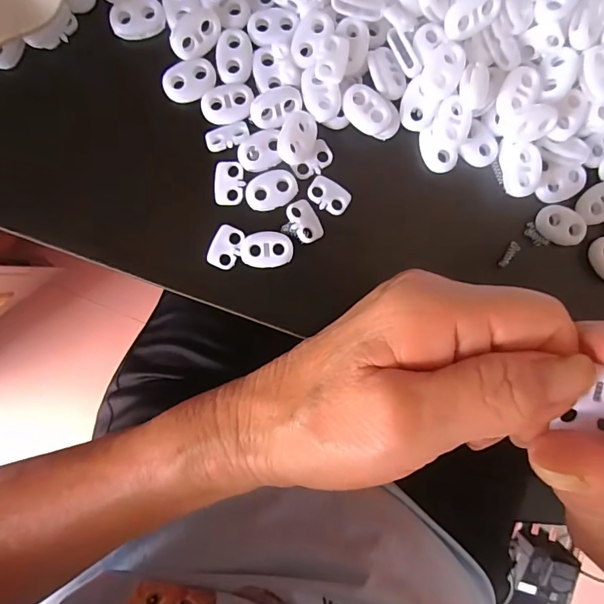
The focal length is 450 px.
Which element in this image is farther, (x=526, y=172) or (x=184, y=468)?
(x=526, y=172)

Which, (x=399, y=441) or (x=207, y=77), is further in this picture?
(x=207, y=77)

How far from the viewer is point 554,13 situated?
180 mm

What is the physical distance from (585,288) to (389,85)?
0.433ft

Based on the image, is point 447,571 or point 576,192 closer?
point 576,192

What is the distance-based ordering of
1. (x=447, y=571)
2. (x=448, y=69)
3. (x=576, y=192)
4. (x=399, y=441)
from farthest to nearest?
(x=447, y=571)
(x=576, y=192)
(x=448, y=69)
(x=399, y=441)

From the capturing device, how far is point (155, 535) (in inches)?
10.65

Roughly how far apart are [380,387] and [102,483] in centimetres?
11.2

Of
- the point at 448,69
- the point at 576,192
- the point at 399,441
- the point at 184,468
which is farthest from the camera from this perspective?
the point at 576,192

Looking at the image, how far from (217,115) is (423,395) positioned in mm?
144

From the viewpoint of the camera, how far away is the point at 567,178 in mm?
200

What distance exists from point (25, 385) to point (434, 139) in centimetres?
118.5

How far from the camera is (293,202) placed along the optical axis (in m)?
0.196

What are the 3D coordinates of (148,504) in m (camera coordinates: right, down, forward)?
(-0.056, 0.075, 0.164)

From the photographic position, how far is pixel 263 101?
7.20 inches

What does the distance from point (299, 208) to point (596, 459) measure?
13.8 cm

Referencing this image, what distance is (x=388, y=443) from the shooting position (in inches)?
4.68

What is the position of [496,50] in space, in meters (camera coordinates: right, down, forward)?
(0.080, -0.104, 0.186)

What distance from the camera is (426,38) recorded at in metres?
0.186

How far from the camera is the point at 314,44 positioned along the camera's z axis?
0.183m

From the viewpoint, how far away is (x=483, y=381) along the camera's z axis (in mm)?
120

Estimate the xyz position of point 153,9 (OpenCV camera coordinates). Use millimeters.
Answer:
(-62, -122, 185)

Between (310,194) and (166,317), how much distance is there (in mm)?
260
